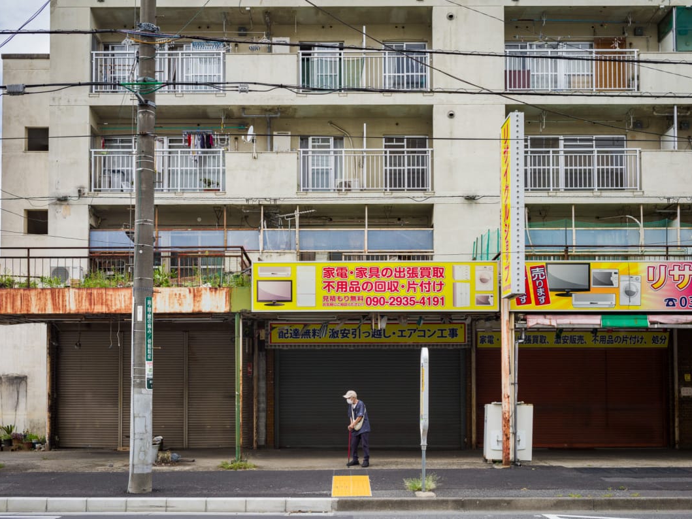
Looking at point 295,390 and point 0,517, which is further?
point 295,390

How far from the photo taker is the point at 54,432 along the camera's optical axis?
20378 mm

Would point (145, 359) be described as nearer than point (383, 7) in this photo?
Yes

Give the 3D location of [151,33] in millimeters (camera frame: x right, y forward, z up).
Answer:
(-3123, 12844, 3633)

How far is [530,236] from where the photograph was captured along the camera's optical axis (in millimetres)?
21756

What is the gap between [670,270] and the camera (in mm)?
16397

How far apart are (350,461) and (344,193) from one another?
8.34 meters

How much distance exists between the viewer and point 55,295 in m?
16.6

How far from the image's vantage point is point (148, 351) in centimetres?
1305

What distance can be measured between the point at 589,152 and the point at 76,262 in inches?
579

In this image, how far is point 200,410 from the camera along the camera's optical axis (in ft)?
66.9

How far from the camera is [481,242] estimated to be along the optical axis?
19.5 meters

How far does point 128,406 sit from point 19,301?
4881 mm

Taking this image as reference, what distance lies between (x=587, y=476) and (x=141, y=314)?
836cm

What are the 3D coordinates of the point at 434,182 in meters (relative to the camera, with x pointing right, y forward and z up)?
(2.45, 22.25, 2.13)

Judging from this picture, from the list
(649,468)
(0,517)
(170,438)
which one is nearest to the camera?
(0,517)

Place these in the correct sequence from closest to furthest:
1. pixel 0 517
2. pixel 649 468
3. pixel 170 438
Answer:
1. pixel 0 517
2. pixel 649 468
3. pixel 170 438

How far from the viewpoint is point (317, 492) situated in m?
13.0

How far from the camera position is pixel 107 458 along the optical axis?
18.1 m

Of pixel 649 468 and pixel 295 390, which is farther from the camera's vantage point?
pixel 295 390

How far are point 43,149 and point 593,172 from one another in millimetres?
15874

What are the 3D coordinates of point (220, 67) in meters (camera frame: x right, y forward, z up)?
(-3.57, 22.73, 5.46)

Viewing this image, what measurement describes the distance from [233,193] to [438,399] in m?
7.75
